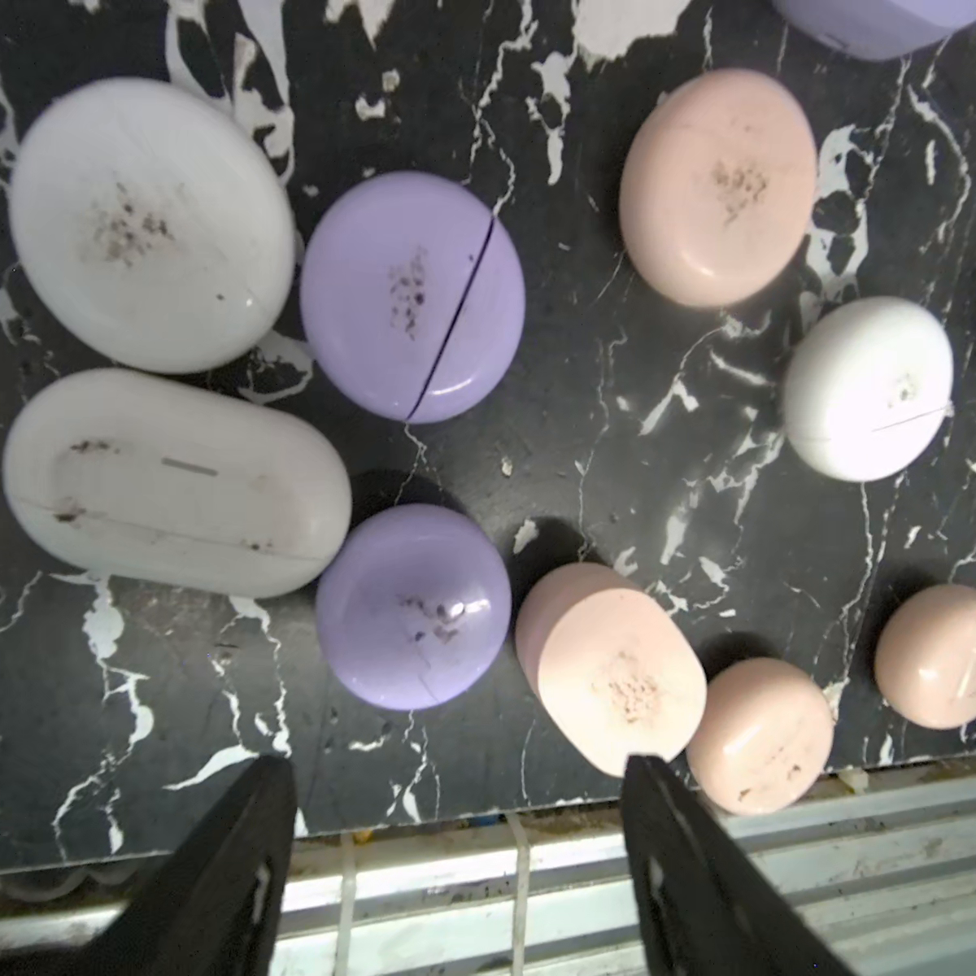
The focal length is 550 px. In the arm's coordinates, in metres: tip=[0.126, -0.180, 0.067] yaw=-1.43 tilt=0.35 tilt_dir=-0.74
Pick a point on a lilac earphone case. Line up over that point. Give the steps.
Lilac earphone case: pixel (414, 603)
Going straight down, the gripper lands at: (419, 658)
Offset right in the image: about -0.001 m
Offset up in the image: about 0.013 m
Image right, in the arm's axes = (cos(yaw), sin(yaw)) = (cos(-1.43), sin(-1.43)) = (0.140, -0.990)
Image up, in the arm's axes = (-sin(yaw), cos(yaw)) = (0.990, 0.140)
Move = offset right * image right + offset up * image up = -0.001 * (0.140, -0.990) + 0.013 * (0.990, 0.140) = (0.013, 0.003) m
Target = tip + move = (0.126, -0.180) + (0.013, 0.003) = (0.139, -0.177) m
Length of the move = sqrt(0.013^2 + 0.003^2) = 0.013 m
Already lined up (within 0.02 m)? 0.013 < 0.02, so yes
